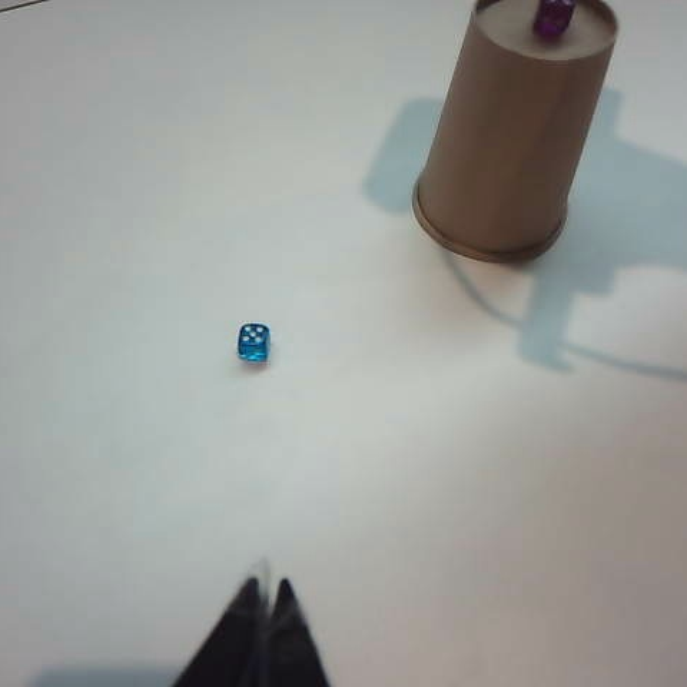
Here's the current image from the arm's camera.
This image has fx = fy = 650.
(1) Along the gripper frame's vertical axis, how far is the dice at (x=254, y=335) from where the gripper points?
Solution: 0.043 meters down
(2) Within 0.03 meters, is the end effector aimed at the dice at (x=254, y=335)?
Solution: No
